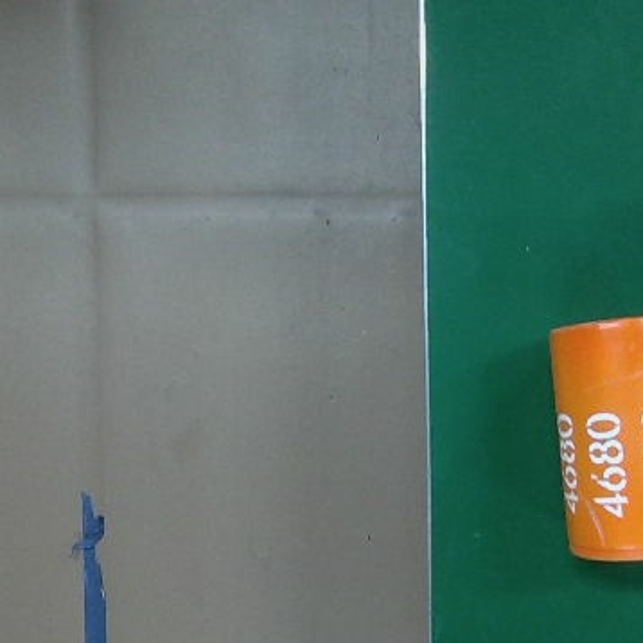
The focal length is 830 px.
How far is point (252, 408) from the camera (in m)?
0.39
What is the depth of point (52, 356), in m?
0.39
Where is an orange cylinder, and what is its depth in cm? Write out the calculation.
Position in the image: (618, 369)
Edges: (615, 320), (636, 558)
Span in pixels = √((636 − 615)² + (558 − 320)²) = 239 px
Physical span ≈ 8.3 cm
Distance from the camera = focal length × physical span ÷ span in pixels = 830 × 8.3 ÷ 239 = 28.8 cm
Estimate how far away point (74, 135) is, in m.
0.38
